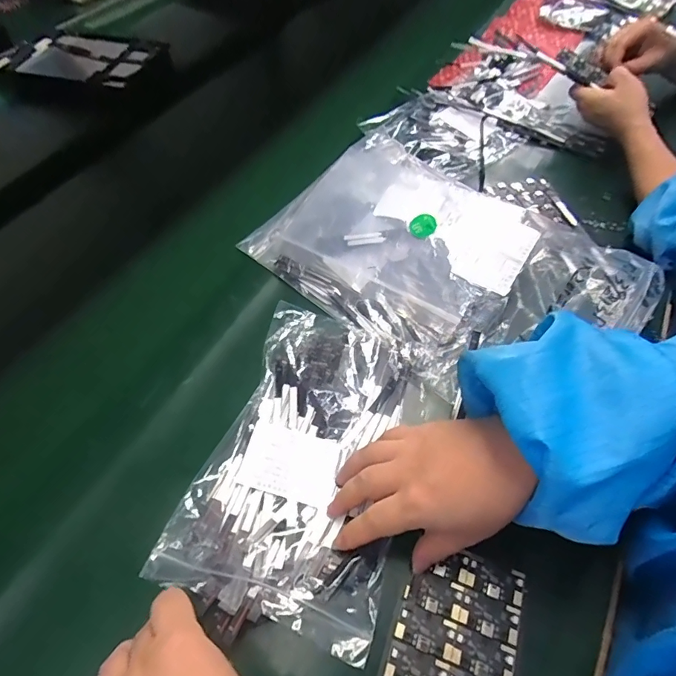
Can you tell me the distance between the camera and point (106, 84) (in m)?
0.674

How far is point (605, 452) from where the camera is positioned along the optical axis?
22.1cm

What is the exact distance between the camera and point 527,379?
0.234 metres

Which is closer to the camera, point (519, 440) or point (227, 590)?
point (519, 440)

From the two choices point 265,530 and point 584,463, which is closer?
point 584,463

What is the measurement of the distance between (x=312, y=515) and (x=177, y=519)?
9.5cm

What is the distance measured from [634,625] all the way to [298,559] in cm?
20.5

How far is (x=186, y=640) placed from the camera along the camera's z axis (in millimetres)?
217

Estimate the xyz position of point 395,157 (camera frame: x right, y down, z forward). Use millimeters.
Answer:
(64, -202, 490)

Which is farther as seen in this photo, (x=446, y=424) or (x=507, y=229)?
(x=507, y=229)

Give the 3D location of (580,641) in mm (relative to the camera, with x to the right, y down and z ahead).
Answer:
(170, 213, 312)

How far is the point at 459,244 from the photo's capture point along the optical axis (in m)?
0.395

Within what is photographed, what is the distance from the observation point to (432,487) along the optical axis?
259 millimetres

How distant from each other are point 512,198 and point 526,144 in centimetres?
11.7

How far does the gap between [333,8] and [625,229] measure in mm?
1368

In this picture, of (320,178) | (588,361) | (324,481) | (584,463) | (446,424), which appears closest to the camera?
(584,463)

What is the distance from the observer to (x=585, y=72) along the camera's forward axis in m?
0.527

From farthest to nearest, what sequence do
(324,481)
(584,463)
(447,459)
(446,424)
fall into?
(324,481), (446,424), (447,459), (584,463)

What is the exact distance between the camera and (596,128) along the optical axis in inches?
21.61

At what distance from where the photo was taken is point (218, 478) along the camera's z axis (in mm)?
328

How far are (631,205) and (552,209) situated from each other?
96 mm

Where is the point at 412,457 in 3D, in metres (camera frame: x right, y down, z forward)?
(0.048, 0.078, 0.286)

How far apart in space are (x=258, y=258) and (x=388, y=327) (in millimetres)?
158
